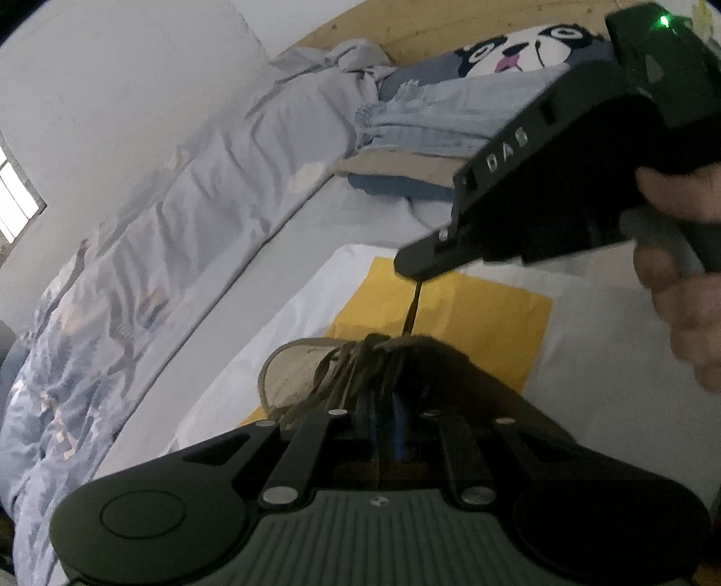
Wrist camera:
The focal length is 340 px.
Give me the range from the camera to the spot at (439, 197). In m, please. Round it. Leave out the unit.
0.42
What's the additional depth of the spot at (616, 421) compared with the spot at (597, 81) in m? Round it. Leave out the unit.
0.09
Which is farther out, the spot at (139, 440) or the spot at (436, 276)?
spot at (139, 440)
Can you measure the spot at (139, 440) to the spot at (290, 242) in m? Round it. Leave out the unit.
0.41
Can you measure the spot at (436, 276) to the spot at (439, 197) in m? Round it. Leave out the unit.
0.28
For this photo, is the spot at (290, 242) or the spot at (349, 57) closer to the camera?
spot at (290, 242)
